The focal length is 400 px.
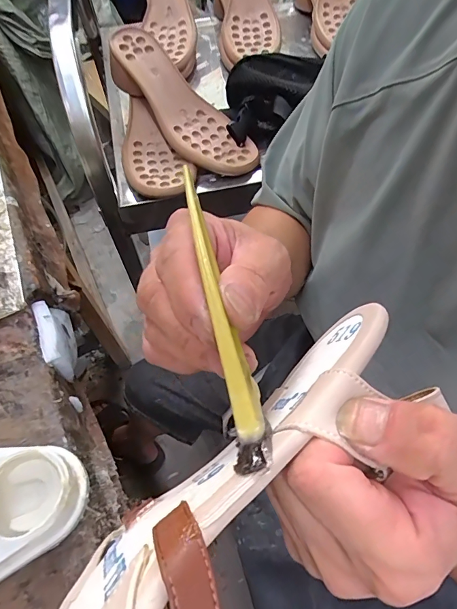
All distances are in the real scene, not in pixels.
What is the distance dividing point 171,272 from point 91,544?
294mm

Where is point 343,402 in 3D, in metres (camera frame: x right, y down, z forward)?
(0.041, 0.035, 0.144)

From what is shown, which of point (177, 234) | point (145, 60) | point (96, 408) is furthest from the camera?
point (96, 408)

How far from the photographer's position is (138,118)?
54.2 cm

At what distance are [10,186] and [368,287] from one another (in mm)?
519

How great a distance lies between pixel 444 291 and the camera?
262 mm

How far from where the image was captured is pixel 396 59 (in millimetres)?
249

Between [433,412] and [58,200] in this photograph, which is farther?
[58,200]

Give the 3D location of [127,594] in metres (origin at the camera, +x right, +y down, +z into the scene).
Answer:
(-0.026, 0.076, 0.104)

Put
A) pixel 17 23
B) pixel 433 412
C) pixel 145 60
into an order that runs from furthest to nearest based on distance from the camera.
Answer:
1. pixel 17 23
2. pixel 145 60
3. pixel 433 412

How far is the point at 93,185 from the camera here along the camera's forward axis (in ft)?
1.600

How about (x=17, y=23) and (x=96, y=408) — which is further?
(x=17, y=23)

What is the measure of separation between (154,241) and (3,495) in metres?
0.339

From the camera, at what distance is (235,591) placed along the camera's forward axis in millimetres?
881

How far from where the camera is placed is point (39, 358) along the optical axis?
429 millimetres

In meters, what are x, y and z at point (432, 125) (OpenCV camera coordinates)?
(0.121, -0.106, 0.236)

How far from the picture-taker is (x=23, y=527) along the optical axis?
32.5 cm

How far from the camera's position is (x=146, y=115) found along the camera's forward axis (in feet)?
1.778

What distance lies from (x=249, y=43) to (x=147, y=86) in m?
0.237

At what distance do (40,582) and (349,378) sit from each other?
331mm

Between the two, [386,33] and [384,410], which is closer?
[384,410]

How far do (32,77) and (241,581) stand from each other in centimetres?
147.7

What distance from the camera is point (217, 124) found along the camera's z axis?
534mm
